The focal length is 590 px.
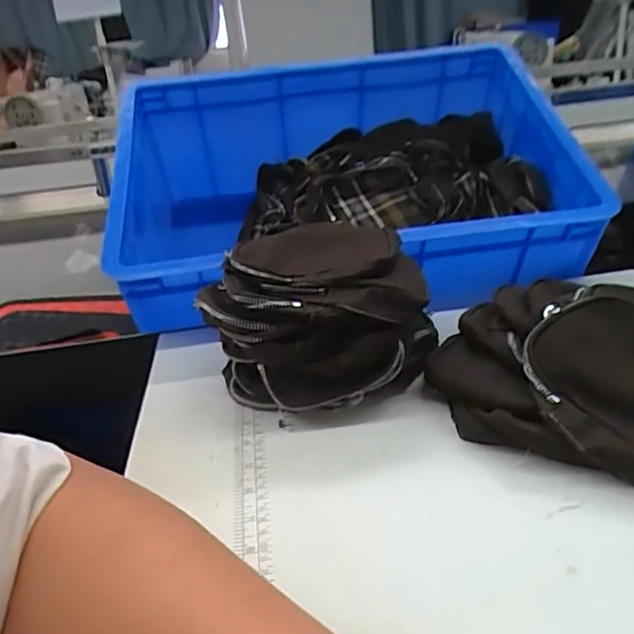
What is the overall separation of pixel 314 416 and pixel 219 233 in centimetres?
49.2

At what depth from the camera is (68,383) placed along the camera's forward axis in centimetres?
61.3

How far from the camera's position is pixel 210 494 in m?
0.386

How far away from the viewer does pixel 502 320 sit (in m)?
0.488

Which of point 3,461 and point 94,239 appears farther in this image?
point 94,239

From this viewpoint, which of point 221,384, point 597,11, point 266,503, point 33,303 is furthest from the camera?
point 597,11

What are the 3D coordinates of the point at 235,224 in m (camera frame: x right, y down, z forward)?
(-0.122, -0.139, 0.879)

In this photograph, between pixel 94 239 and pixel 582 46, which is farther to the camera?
pixel 582 46

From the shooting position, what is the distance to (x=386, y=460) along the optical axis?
404 millimetres

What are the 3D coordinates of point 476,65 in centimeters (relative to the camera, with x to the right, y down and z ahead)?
(22.7, -35.9, 83.6)

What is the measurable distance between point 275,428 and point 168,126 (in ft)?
1.762

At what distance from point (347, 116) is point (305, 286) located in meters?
0.526

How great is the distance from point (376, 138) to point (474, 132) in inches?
5.53

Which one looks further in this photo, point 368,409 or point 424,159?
point 424,159

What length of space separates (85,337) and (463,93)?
628 mm

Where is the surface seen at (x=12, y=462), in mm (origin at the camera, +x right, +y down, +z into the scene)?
(-142, 68, 274)

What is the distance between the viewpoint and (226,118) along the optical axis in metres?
0.814

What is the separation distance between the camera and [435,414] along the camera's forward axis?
442 millimetres

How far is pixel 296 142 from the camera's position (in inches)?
35.04

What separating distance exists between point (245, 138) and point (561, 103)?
1.939 ft

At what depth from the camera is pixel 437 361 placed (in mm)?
458

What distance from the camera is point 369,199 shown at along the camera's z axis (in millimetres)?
770

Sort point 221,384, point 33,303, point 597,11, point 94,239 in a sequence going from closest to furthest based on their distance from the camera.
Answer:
point 221,384 < point 33,303 < point 94,239 < point 597,11
